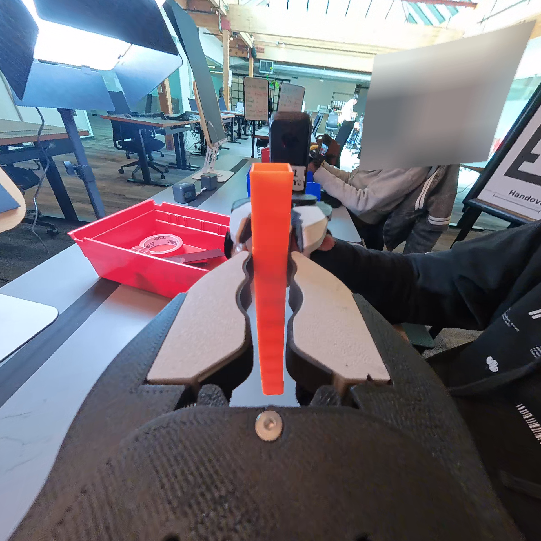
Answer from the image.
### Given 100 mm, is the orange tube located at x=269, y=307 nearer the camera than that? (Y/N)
N

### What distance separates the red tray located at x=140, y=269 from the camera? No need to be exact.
Approximately 402 mm

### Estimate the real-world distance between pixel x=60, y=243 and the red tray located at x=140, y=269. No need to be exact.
Approximately 1986 mm

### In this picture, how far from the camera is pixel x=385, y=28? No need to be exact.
Approximately 4725 mm

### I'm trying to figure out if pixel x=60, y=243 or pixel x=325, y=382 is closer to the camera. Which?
Pixel x=325, y=382

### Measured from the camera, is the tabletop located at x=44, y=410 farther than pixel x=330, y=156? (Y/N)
N

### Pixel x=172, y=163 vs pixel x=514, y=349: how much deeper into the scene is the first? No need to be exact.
Approximately 3901 mm

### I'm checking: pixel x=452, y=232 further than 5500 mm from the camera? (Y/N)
N

